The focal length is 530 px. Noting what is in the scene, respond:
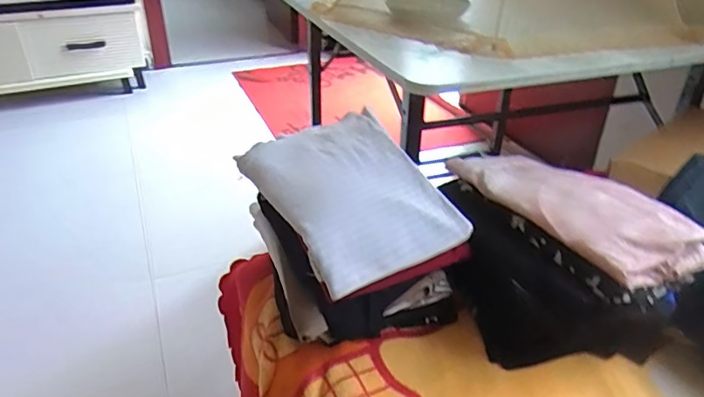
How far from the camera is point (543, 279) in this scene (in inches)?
23.11

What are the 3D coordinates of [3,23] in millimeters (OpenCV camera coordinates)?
(-1550, -780, 2354)

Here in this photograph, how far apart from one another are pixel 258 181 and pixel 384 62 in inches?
19.78

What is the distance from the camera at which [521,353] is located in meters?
0.605

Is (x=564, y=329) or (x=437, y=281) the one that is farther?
(x=437, y=281)

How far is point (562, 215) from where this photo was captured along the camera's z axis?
595 millimetres

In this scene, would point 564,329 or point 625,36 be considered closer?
point 564,329

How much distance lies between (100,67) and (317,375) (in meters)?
2.481

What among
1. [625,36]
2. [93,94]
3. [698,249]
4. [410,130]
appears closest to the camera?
[698,249]

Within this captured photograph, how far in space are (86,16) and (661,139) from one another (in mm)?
2320

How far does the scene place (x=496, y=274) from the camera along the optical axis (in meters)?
0.655

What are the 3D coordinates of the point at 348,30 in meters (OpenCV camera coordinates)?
(-0.006, -0.337, 1.061)

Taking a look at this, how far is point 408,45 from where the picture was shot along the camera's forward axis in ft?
3.287

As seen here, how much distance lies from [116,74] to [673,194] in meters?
2.596

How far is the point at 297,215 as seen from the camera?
0.586 m

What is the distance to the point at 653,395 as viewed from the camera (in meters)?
0.586

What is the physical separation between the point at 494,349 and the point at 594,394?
0.113m

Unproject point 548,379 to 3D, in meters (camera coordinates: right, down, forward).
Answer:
(0.223, 0.206, 0.599)

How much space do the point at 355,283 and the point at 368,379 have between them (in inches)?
4.65

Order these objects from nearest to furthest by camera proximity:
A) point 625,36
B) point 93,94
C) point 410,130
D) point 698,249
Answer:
point 698,249
point 410,130
point 625,36
point 93,94

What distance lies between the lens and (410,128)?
891 millimetres

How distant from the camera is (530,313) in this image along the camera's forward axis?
598mm

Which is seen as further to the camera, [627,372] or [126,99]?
[126,99]
